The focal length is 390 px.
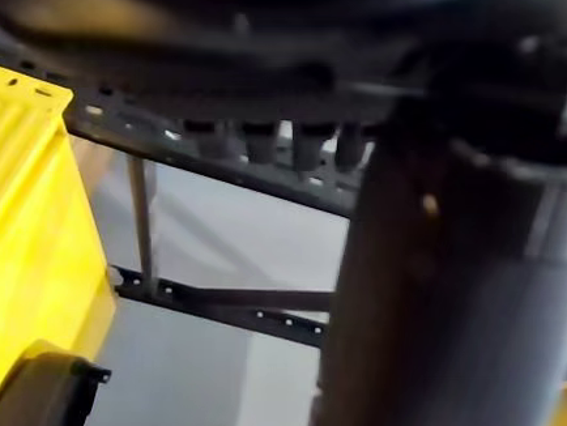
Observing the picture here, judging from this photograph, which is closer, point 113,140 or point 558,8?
point 558,8

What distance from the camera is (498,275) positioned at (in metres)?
0.047

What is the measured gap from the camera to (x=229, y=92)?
0.055 m

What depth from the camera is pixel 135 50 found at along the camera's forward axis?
0.049 metres

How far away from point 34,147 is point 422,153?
10.83 inches

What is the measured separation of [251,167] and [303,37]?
0.257 metres

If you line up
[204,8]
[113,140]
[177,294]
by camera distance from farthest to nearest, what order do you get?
[177,294] → [113,140] → [204,8]

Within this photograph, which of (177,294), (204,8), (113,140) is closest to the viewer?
(204,8)

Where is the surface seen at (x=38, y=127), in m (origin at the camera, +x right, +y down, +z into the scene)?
(-0.164, -0.057, 0.262)

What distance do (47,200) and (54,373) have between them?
150 mm

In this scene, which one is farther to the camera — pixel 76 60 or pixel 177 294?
pixel 177 294

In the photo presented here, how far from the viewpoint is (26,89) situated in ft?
0.892

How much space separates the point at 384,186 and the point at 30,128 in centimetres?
27.8

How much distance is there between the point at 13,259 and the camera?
0.254 m

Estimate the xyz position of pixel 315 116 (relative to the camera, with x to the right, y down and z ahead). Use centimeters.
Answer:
(0.5, -1.4, 6.0)

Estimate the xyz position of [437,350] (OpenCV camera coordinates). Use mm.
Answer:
(21, 19, 52)

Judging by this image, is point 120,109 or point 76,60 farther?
point 120,109

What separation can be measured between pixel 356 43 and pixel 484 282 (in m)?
0.033

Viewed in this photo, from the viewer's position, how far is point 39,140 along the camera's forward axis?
25.9 cm

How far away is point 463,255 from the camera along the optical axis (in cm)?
4.8

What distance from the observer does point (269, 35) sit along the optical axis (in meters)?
0.047

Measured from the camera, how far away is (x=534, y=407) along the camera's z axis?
0.170ft
